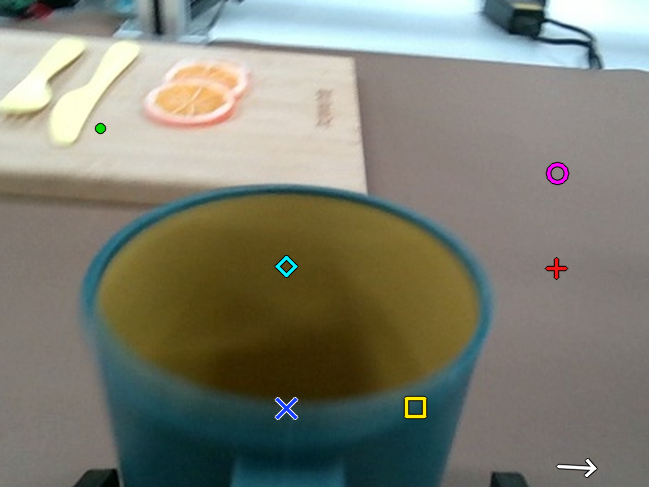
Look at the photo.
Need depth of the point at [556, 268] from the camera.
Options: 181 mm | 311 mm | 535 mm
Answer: 311 mm
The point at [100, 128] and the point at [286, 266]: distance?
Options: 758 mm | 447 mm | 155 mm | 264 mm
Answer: 264 mm
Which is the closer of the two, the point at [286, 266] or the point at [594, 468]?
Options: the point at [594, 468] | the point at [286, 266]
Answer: the point at [286, 266]
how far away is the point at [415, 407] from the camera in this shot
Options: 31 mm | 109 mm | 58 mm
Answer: 109 mm
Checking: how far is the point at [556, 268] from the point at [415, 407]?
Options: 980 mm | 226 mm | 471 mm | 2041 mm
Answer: 226 mm
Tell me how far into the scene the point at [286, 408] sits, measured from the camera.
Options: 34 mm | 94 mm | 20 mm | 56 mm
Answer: 94 mm
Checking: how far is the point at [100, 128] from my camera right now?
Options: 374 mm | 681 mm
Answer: 374 mm
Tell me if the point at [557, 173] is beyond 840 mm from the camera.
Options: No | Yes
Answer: No
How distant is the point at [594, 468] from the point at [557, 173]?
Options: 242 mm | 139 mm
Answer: 242 mm
